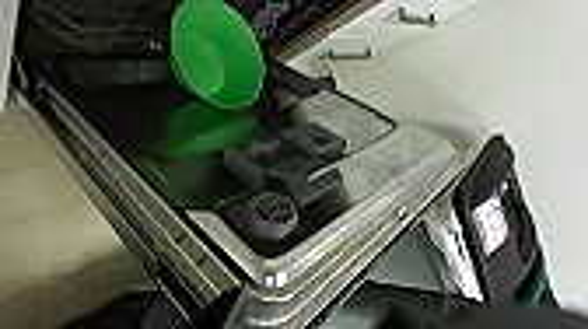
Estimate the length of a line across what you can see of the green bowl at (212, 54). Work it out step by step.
Actual size ≈ 18.2 cm
Endpoints: (173, 54), (260, 54)
Apparent size = 260 − 173 = 87 px
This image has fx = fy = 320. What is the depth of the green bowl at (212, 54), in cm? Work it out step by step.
Distance = focal length × actual size / apparent size = 320 × 18.2 / 87 = 66.9 cm
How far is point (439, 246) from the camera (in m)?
0.721
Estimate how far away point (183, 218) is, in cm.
33.7
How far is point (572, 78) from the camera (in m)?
0.871
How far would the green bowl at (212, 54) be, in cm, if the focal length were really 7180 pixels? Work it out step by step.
Distance = focal length × actual size / apparent size = 7180 × 18.2 / 87 = 1502.0 cm
